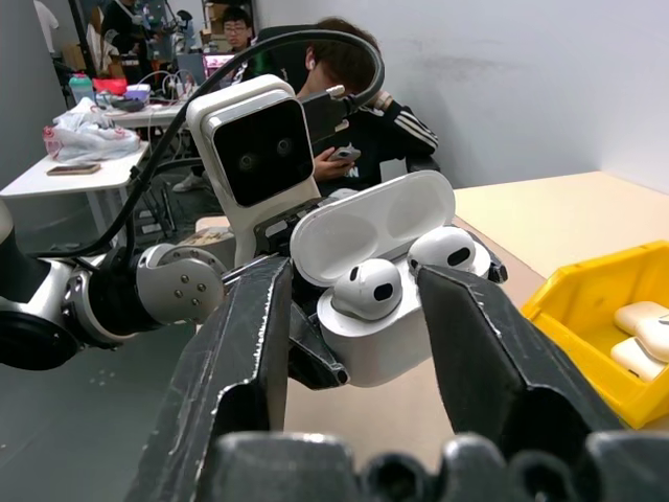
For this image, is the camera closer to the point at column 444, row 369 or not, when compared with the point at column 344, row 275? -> Yes.
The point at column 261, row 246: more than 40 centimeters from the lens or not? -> No.
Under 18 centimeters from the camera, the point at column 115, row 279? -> No.
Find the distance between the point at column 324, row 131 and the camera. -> About 19.7 centimeters.
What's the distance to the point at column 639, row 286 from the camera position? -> About 35.9 centimeters.
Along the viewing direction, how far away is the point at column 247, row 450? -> About 4.5 centimeters.
